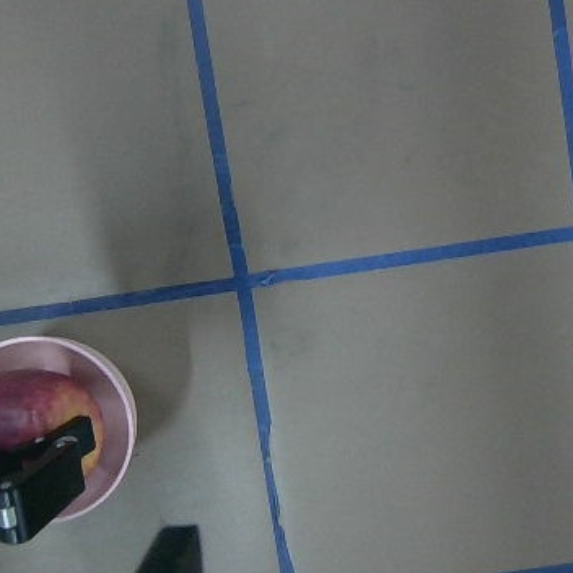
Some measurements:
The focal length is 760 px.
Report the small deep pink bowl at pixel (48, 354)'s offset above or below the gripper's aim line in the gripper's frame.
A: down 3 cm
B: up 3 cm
A
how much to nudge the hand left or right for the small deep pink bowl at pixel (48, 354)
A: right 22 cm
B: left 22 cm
B
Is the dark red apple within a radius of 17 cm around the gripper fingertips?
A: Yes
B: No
B
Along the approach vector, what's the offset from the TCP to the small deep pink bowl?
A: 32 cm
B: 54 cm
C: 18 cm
A
